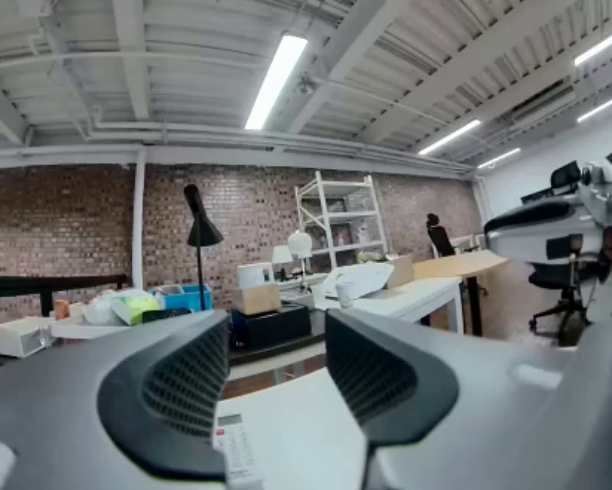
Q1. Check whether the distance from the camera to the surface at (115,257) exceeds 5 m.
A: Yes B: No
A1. B

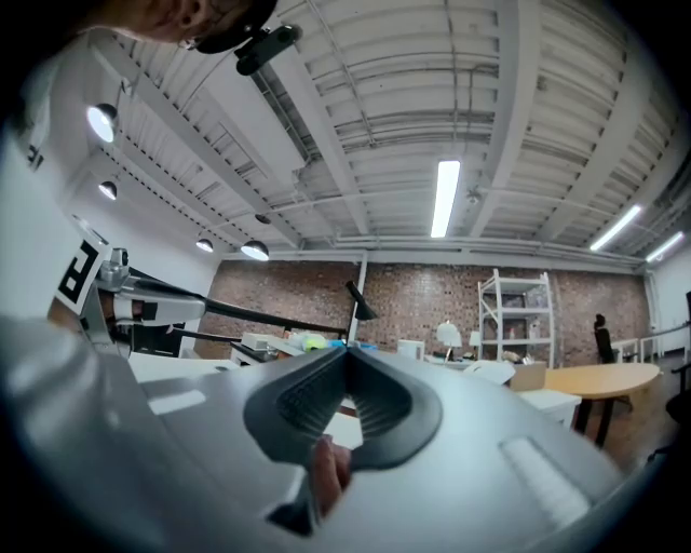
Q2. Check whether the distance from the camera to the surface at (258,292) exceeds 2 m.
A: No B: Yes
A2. B

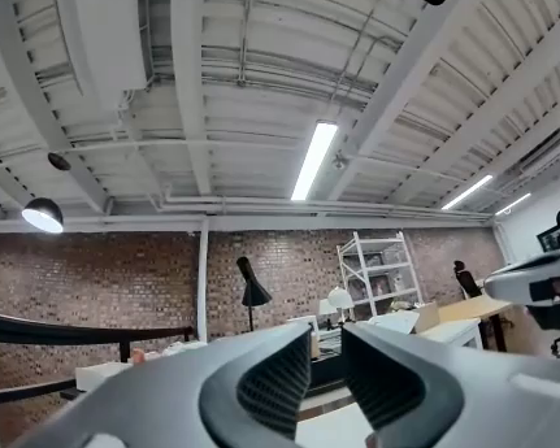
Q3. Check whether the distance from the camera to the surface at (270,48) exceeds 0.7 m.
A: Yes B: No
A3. A

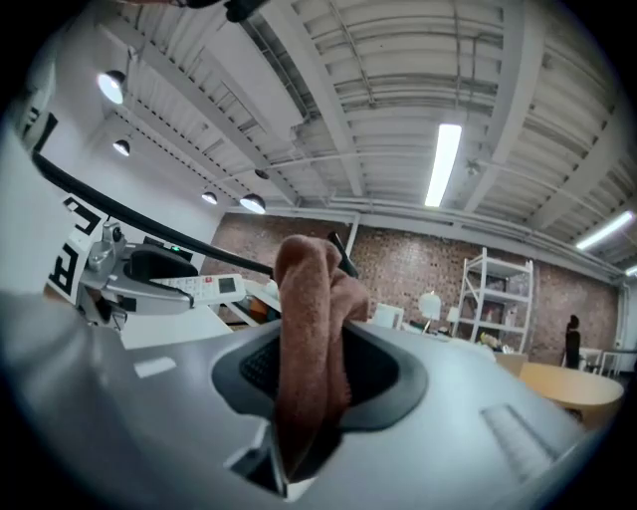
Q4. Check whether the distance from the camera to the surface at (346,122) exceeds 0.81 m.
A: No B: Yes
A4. B

